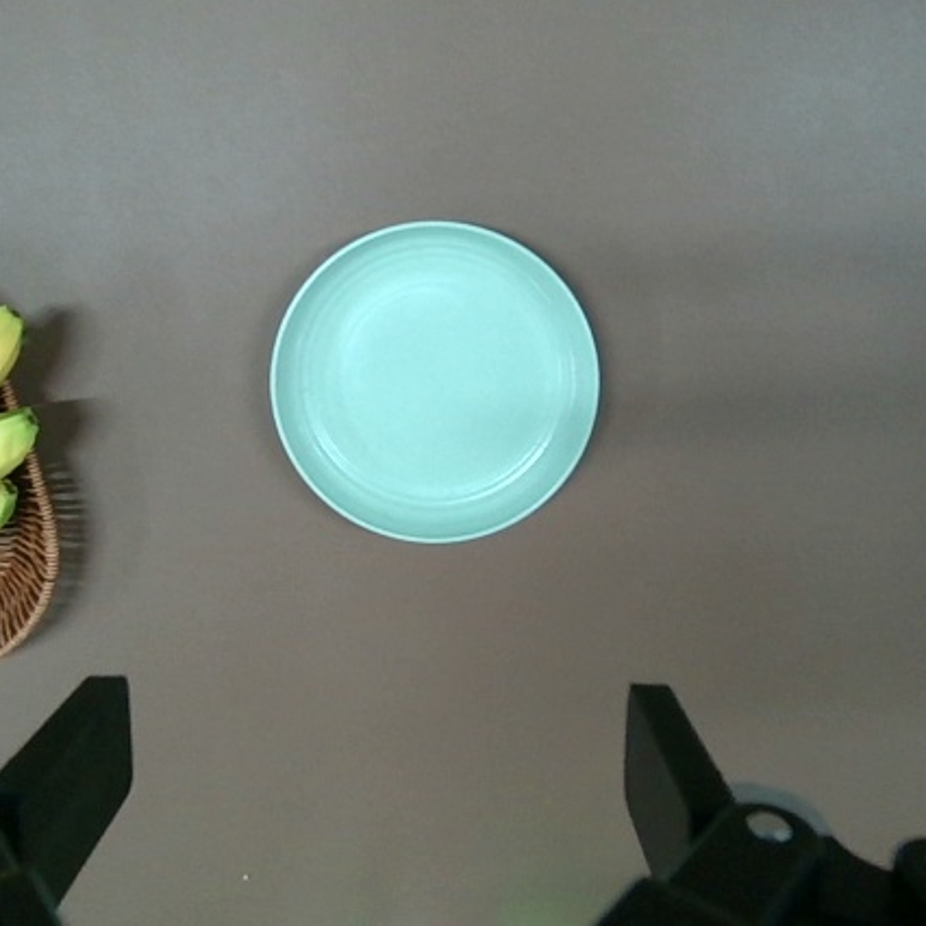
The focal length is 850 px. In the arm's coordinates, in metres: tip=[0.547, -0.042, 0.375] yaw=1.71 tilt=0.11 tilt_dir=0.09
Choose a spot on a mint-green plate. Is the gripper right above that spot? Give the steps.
Mint-green plate: at (433, 359)
Spot straight below the gripper: (419, 393)
Error right in the image ≈ 0.009 m
Error up in the image ≈ 0.021 m
Image right, in the arm's axes = (cos(yaw), sin(yaw)) = (cos(1.71), sin(1.71)) = (-0.139, 0.990)
Image up, in the arm's axes = (-sin(yaw), cos(yaw)) = (-0.990, -0.139)
Move = error right * image right + error up * image up = 0.009 * (-0.139, 0.990) + 0.021 * (-0.990, -0.139) = (-0.022, 0.006) m
Target = tip + move = (0.547, -0.042) + (-0.022, 0.006) = (0.525, -0.036) m
Length of the move = sqrt((-0.022)^2 + 0.006^2) = 0.023 m
Lined up (within 0.02 m)? 0.023 >= 0.02, so no
